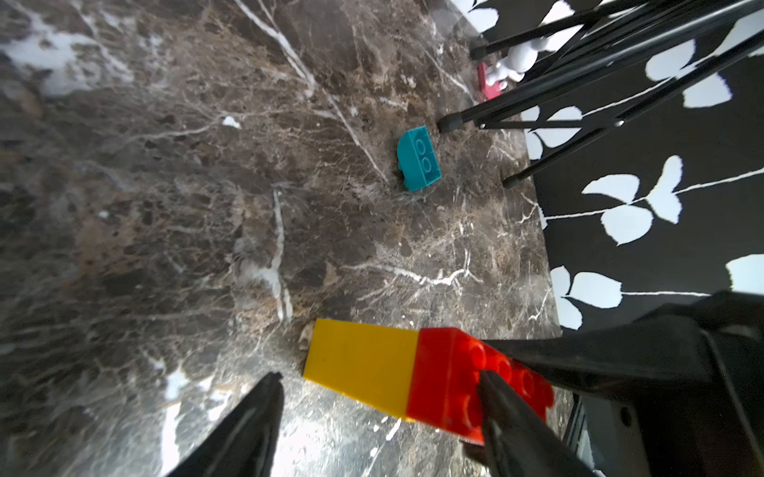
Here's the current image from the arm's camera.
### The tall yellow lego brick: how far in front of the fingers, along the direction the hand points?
Close to 2.8 cm.

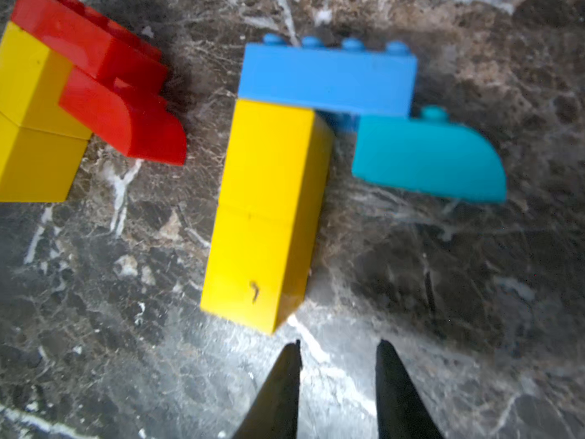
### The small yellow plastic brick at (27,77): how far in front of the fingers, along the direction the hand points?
Close to 7.8 cm.

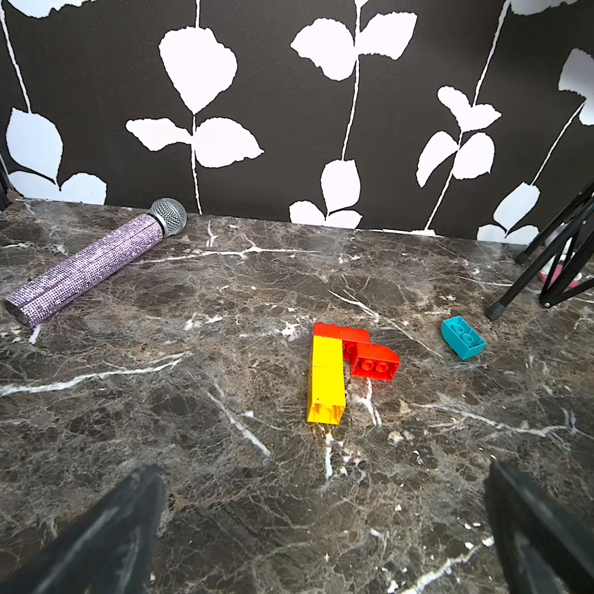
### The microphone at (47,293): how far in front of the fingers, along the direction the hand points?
Close to 23.7 cm.

